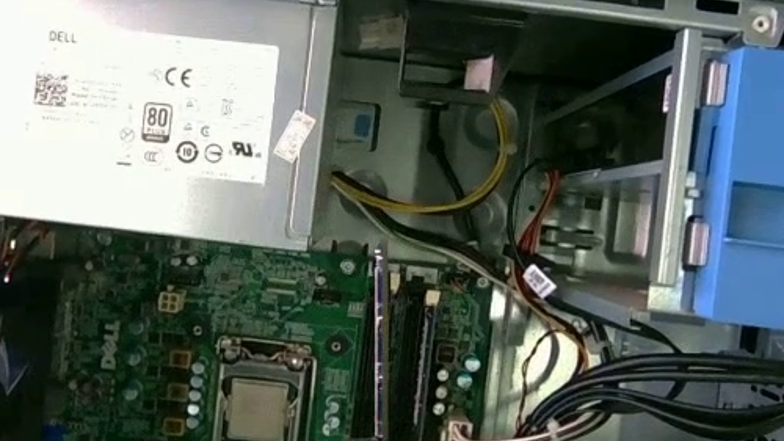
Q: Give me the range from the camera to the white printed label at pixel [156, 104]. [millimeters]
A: 192 mm
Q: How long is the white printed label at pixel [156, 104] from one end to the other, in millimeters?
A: 74 mm
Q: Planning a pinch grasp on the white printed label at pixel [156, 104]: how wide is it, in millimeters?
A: 42 mm
